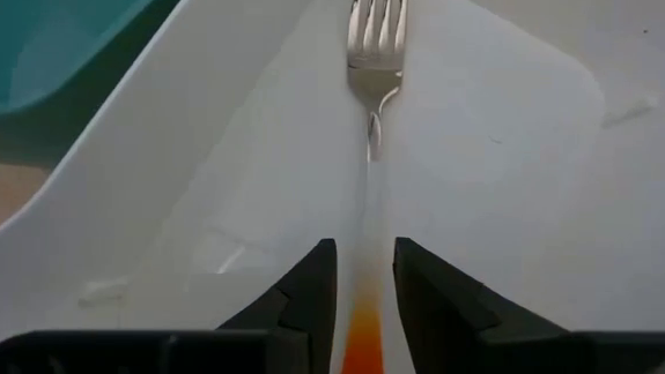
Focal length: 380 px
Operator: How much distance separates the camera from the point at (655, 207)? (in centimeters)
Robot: 13.5 cm.
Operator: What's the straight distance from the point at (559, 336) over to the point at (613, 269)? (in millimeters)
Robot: 114 mm.
